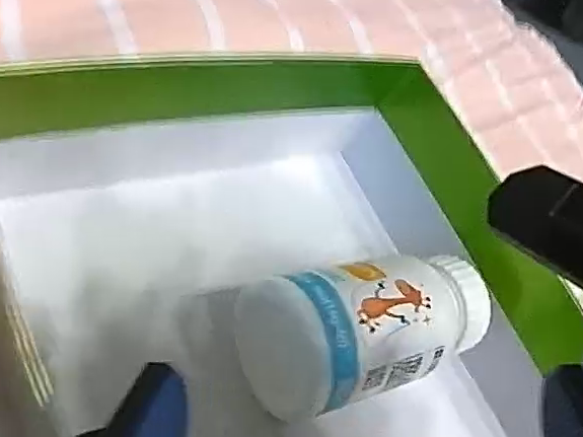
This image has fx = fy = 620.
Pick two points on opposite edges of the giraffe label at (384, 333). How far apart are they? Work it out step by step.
Physical size ≈ 4.5 cm
Opposite edges: (364, 263), (399, 386)
Size in the image = √((399 - 364)² + (386 - 263)²) = 128 px
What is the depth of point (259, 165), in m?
0.274
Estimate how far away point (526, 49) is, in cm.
48.0
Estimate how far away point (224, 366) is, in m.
0.215
